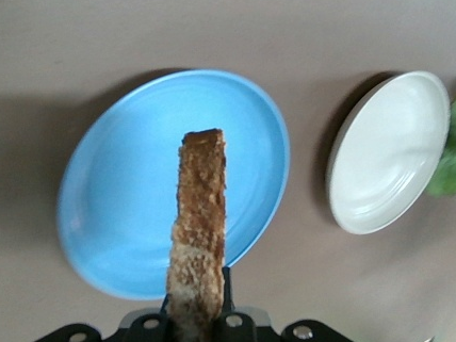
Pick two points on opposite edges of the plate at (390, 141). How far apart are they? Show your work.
Real size: about 20.1 cm
Edge pixels: (354, 232), (418, 72)
Size in pixels = sqrt((418 - 354)^2 + (232 - 72)^2) = 172 px
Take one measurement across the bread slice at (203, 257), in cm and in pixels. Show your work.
Real size: about 1.6 cm
Edge pixels: (171, 257), (223, 258)
Size in pixels = sqrt((223 - 171)^2 + (258 - 257)^2) = 52 px
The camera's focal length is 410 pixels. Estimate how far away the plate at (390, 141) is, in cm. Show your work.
Distance from the camera = focal length * real size / size in pixels = 410 * 20.1 / 172 = 47.9 cm
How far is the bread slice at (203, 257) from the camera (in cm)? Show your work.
Distance from the camera = focal length * real size / size in pixels = 410 * 1.6 / 52 = 12.6 cm
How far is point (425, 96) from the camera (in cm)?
49.2
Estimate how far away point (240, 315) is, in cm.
12.0
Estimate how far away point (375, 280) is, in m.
0.613
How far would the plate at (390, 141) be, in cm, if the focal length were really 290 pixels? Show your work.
Distance from the camera = focal length * real size / size in pixels = 290 * 20.1 / 172 = 33.9 cm
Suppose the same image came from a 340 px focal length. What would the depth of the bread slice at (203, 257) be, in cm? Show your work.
Distance from the camera = focal length * real size / size in pixels = 340 * 1.6 / 52 = 10.5 cm
